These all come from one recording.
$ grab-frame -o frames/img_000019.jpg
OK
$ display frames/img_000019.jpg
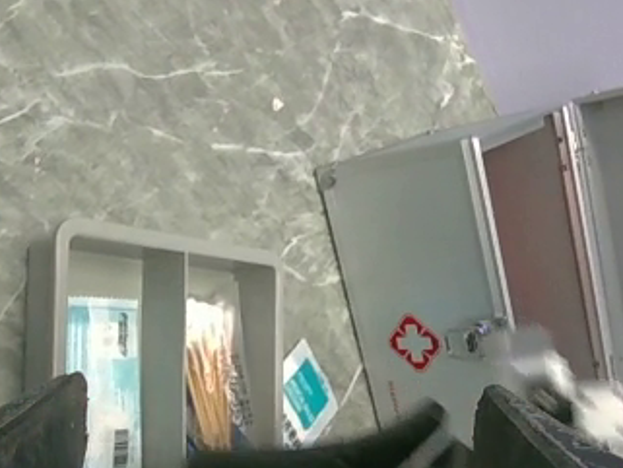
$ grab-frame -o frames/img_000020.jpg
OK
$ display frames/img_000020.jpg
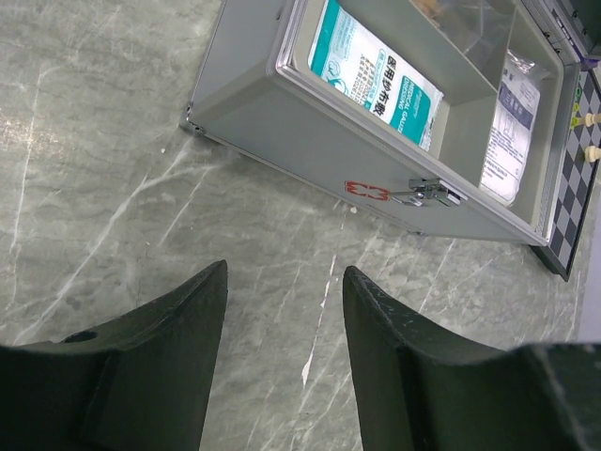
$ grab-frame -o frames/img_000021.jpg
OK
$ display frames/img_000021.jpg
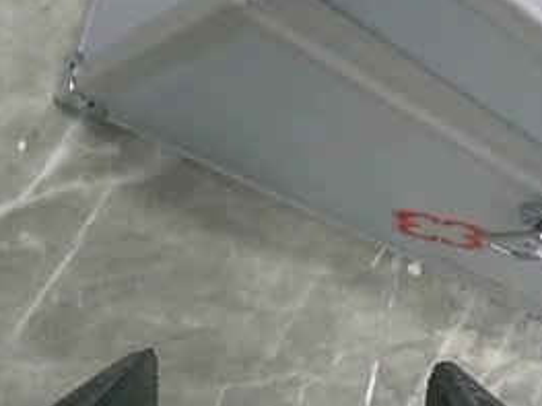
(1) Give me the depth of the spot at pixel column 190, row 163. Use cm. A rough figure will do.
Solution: Looks like 28cm.
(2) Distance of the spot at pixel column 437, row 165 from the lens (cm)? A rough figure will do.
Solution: I'd say 22cm.
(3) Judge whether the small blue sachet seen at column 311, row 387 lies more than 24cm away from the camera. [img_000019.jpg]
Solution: yep
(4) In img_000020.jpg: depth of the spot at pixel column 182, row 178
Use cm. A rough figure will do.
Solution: I'd estimate 23cm.
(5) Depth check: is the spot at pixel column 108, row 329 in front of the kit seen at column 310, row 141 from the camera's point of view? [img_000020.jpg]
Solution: yep
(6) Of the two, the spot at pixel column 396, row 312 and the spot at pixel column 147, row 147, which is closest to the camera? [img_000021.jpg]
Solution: I'd say the spot at pixel column 147, row 147.
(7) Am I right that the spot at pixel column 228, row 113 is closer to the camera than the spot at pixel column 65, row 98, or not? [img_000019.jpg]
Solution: nope
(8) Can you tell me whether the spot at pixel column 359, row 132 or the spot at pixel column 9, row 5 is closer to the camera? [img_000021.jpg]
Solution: The spot at pixel column 359, row 132 is nearer the lens.
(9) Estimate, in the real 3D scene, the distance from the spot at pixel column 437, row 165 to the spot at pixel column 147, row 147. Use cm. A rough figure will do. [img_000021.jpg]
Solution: About 10cm, straight-line.
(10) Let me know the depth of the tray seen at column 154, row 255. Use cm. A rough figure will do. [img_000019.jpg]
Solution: That's 37cm.
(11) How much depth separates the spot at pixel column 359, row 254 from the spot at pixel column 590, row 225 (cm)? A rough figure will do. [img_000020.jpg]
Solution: Roughly 33cm.
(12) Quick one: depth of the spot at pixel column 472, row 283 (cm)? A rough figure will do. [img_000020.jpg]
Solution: About 44cm.
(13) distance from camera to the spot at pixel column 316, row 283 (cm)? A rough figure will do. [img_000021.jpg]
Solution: Depth: 31cm.
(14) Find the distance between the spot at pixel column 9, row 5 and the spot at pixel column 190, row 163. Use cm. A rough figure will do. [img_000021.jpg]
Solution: Approximately 7cm.
